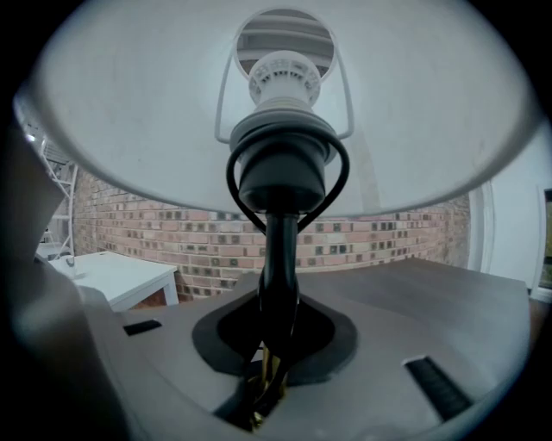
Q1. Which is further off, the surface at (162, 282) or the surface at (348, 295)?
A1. surface at (162, 282)

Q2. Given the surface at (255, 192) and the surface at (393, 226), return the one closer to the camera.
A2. surface at (255, 192)

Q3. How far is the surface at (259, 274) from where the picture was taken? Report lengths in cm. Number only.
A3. 61.5

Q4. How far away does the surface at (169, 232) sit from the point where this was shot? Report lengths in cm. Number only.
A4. 61.1

